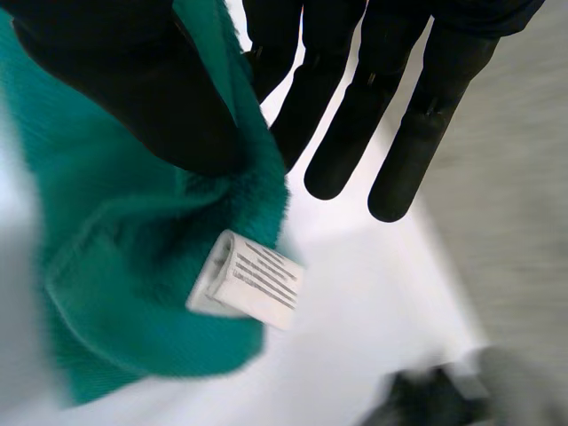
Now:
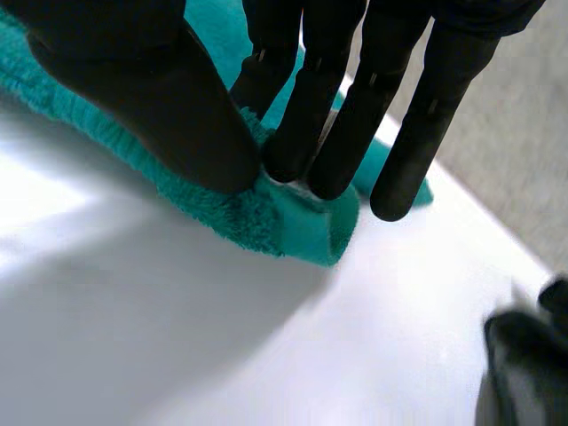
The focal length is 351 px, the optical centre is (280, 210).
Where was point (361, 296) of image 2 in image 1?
[305, 339]
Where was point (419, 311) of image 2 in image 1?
[342, 356]
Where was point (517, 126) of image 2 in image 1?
[490, 220]
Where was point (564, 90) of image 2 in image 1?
[533, 207]
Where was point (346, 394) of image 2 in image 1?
[272, 400]
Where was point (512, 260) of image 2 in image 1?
[444, 325]
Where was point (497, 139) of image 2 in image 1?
[471, 224]
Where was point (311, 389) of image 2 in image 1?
[253, 392]
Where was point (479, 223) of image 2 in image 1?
[431, 287]
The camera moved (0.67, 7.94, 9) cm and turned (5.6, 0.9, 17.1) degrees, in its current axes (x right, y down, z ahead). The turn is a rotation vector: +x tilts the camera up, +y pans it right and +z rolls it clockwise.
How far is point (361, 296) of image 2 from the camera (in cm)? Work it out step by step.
Same point in image 1: (305, 339)
Lens distortion: small
Without the rotation = (305, 339) rotated by (-5.6, -0.9, -17.1) degrees = (344, 366)
Shift in y = 366 − 296 = 70 px
Pixels from centre = 366 − 210 = 156 px
Depth = (focal length × move down − pixels from centre × move ahead) ÷ shift = (351 × 7.94 − 156 × 9) ÷ 70 = (2786.94 − 1404) ÷ 70 = 1382.94 ÷ 70 = 19.8 cm
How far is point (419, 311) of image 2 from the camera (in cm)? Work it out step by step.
Same point in image 1: (342, 356)
Lens distortion: small
Without the rotation = (342, 356) rotated by (-5.6, -0.9, -17.1) degrees = (386, 371)
Shift in y = 371 − 311 = 60 px
Pixels from centre = 371 − 210 = 161 px
Depth = (focal length × move down − pixels from centre × move ahead) ÷ shift = (351 × 7.94 − 161 × 9) ÷ 60 = (2786.94 − 1449) ÷ 60 = 1337.94 ÷ 60 = 22.3 cm
